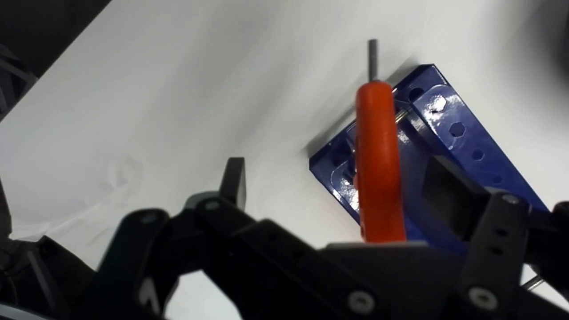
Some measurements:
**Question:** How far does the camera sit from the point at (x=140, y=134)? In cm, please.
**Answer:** 32 cm.

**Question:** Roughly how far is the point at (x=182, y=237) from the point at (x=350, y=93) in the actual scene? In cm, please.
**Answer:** 25 cm.

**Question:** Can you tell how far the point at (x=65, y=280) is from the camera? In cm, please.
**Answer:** 148 cm.

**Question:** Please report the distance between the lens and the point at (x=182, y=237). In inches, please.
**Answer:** 4 in.

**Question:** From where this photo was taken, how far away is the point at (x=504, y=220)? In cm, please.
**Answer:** 10 cm.

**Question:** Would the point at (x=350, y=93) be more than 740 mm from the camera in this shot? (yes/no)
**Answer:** No.

